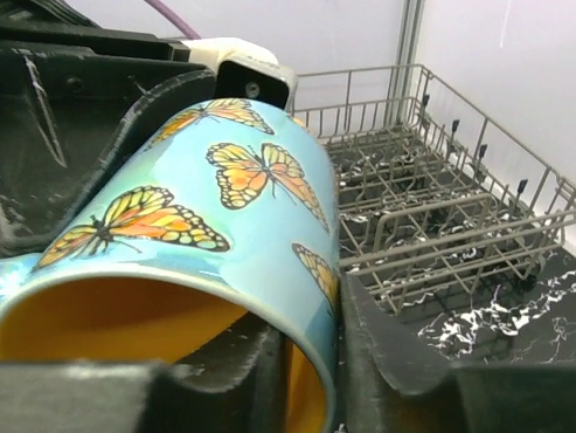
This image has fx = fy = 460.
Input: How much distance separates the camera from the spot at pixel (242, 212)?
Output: 12.0 centimetres
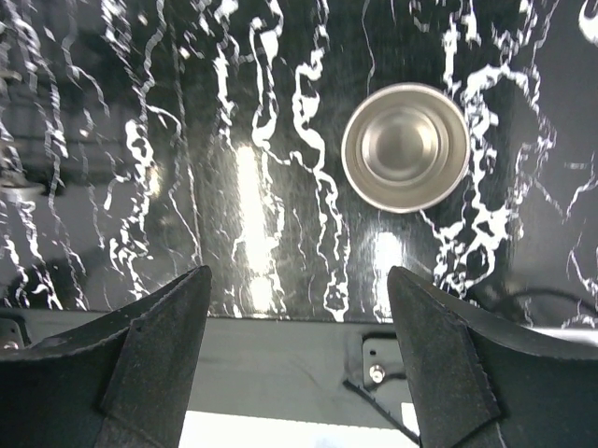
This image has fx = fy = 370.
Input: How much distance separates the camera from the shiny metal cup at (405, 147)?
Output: 30.3 centimetres
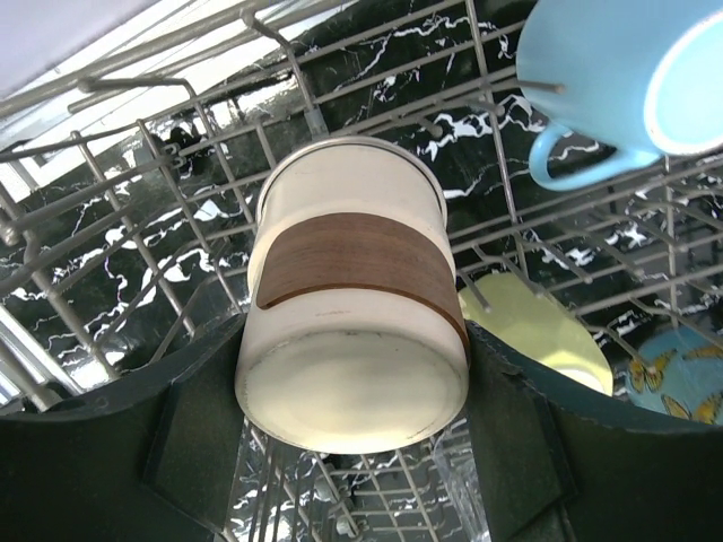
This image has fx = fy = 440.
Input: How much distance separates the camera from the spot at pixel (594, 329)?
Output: 39.1 centimetres
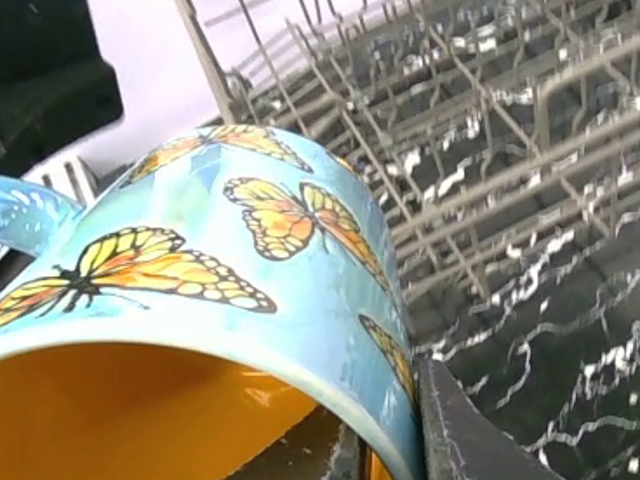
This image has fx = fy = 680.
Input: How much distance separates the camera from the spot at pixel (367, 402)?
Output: 9.9 centimetres
